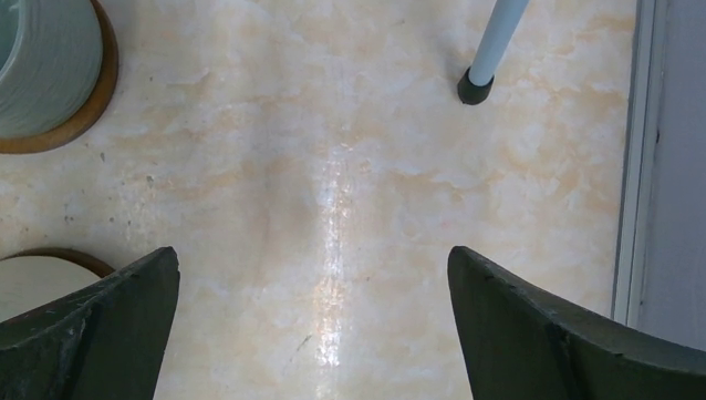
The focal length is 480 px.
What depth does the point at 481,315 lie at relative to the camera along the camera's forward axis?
0.398 feet

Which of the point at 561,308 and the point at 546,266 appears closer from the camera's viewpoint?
the point at 561,308

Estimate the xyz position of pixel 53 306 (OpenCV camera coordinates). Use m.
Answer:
(-0.060, 0.021, 0.092)

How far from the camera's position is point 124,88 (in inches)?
10.57

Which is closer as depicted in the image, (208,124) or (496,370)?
(496,370)

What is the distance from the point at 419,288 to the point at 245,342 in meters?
0.117

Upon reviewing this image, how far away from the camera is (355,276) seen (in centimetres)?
30.7

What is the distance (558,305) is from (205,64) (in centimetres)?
24.1

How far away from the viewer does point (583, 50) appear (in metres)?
0.329

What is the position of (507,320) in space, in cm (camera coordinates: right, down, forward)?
(3.3, 2.6, 10.6)

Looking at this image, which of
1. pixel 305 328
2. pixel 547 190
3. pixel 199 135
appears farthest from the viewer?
pixel 547 190

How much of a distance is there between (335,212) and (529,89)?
0.153 m

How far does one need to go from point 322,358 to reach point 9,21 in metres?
0.265

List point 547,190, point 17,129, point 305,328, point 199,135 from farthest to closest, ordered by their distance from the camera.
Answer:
point 547,190
point 305,328
point 199,135
point 17,129

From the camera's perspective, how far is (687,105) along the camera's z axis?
35.9cm

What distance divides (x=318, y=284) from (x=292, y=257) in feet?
0.078

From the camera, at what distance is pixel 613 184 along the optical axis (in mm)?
342

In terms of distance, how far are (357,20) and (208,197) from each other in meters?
0.142

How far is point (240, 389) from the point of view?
0.297 metres

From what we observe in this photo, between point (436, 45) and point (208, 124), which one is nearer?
point (208, 124)

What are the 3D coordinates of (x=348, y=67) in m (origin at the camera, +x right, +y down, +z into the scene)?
(-0.004, -0.082, 0.296)

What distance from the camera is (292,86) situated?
28.9 cm

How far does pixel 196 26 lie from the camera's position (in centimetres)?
27.4
